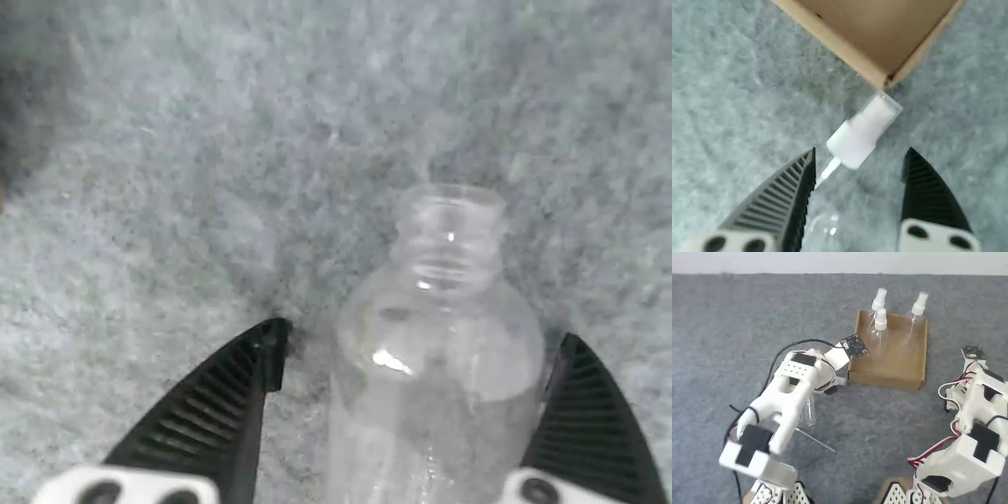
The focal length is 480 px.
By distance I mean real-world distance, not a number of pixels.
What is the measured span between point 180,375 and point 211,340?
0.047 ft

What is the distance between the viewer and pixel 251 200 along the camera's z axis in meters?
0.105

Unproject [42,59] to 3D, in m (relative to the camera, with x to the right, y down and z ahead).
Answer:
(-0.057, -0.037, 0.094)

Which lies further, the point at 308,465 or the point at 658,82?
the point at 308,465

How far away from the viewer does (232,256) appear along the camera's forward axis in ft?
0.361

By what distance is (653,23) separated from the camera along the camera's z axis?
8.8 cm

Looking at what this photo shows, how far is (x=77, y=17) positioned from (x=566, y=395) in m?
0.121

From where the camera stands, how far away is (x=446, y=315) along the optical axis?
0.340ft

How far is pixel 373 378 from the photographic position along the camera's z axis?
0.362ft

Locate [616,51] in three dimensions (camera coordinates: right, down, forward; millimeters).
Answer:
(54, -37, 90)

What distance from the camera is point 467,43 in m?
0.091

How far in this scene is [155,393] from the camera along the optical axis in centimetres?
12.6

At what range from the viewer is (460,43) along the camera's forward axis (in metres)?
0.091

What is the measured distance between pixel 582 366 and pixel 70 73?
12.2 cm

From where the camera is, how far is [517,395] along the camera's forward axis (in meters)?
0.110

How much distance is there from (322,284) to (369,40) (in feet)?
0.175

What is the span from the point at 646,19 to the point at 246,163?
0.081 meters

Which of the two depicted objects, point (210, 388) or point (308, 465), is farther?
point (308, 465)

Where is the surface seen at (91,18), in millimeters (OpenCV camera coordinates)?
(-46, -44, 91)
